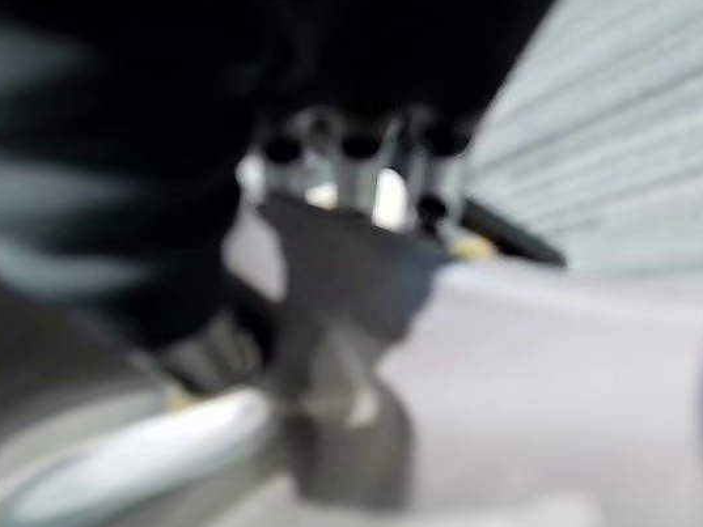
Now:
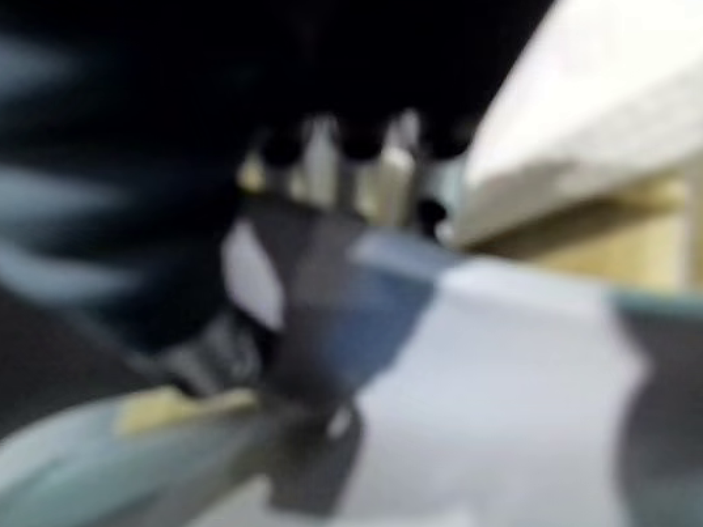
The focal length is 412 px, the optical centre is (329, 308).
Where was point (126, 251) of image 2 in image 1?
on the gripper
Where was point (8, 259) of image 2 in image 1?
on the gripper
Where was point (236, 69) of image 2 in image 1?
on the gripper
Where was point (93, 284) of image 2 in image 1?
on the gripper
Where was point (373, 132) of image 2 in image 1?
on the gripper
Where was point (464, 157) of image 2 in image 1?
on the gripper
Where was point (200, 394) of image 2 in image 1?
on the gripper
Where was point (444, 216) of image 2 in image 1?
on the gripper
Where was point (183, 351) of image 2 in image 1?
on the gripper
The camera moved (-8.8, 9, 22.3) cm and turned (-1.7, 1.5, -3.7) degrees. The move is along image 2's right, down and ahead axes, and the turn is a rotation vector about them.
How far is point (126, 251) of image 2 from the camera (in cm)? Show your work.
In image 1: it moves with the camera, so can't triangulate
Depth ≈ 6.2 cm
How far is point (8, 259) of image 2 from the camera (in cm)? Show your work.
In image 1: it moves with the camera, so can't triangulate
Depth ≈ 5.8 cm
